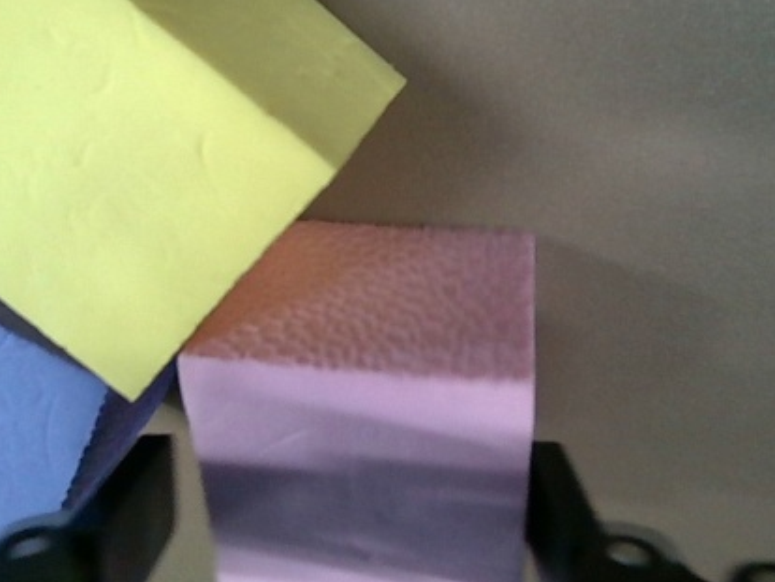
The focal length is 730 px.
how much to nudge the hand left or right for the yellow block at column 100, row 178
In centimeters, please.
3 to the left
Depth of the yellow block at column 100, row 178 from the viewer, in centimeters? Leave out the unit.
11
